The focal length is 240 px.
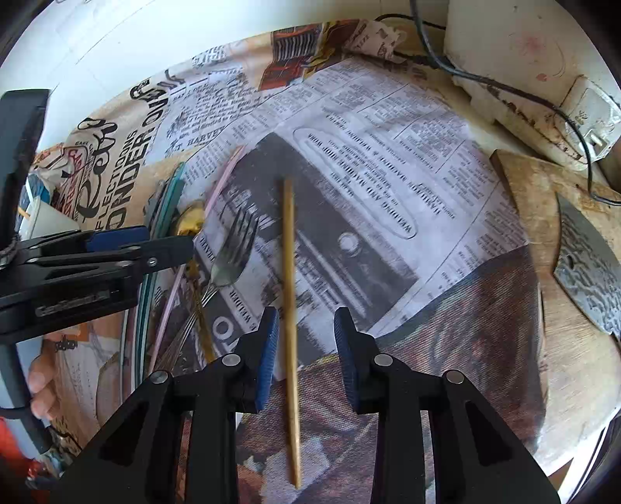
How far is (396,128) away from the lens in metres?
0.18

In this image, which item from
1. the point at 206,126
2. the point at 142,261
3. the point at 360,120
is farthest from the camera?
the point at 206,126

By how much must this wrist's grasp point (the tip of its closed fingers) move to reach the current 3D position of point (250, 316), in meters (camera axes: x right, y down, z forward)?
(-0.037, 0.004, 0.025)

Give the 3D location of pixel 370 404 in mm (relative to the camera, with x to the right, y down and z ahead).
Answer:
(22, 48, 64)

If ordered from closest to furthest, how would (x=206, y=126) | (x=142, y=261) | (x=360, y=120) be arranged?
(x=142, y=261)
(x=360, y=120)
(x=206, y=126)

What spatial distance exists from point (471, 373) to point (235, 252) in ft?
0.61

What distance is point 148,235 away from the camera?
17.1 cm

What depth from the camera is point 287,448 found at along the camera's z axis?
0.405 feet

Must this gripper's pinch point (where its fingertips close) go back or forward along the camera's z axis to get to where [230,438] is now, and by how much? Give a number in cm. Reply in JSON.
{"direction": "back", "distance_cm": 8.2}

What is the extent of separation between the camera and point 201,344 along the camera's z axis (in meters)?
0.15

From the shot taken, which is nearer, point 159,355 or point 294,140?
point 159,355

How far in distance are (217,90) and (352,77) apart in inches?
6.90

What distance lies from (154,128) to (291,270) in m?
0.29

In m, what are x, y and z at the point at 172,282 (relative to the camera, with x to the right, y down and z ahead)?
(-0.107, 0.021, 0.174)

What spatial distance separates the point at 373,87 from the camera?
0.660 ft

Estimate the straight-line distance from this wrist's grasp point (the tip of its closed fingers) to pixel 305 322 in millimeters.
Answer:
19

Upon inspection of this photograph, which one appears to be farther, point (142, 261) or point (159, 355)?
point (159, 355)

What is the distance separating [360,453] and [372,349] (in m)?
0.10

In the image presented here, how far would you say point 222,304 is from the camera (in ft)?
0.53

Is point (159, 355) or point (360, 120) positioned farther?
point (360, 120)

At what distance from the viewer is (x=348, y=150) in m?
0.18

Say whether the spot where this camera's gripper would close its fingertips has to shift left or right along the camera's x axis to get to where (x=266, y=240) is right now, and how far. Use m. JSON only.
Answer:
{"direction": "left", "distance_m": 0.027}

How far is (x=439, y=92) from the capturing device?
0.19 metres

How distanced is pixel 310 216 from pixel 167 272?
126 millimetres

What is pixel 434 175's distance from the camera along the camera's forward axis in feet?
0.52

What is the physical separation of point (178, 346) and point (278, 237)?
0.11 m

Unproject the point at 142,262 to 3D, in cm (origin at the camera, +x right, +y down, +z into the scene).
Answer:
(-8.6, 0.3, 10.7)
